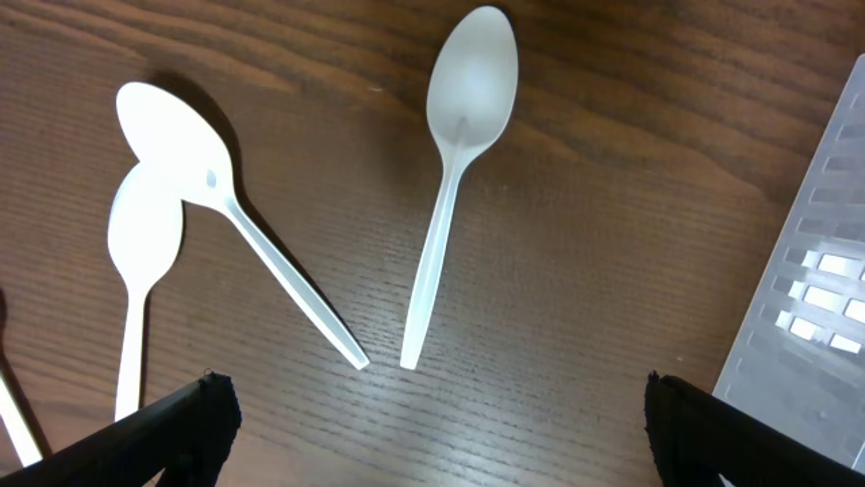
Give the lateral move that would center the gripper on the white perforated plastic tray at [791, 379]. 14.4 cm to the right
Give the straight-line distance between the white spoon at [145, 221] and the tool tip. 19.2 cm
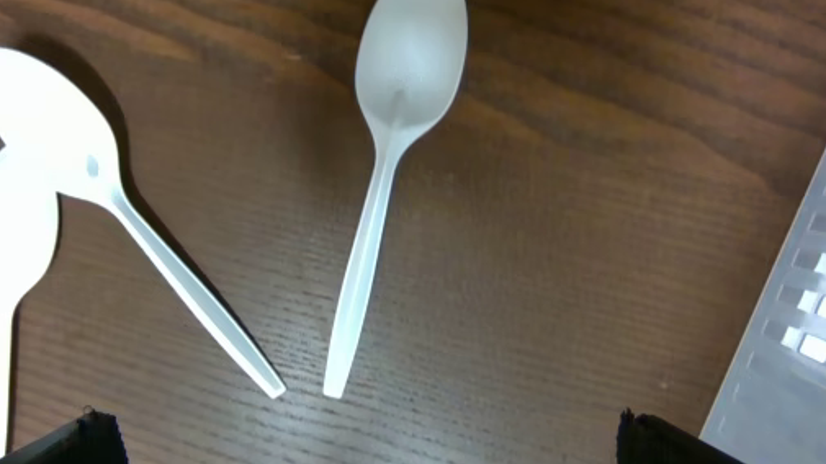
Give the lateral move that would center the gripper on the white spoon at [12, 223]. 14.3 cm to the left
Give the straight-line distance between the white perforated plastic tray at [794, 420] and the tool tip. 16.6 cm
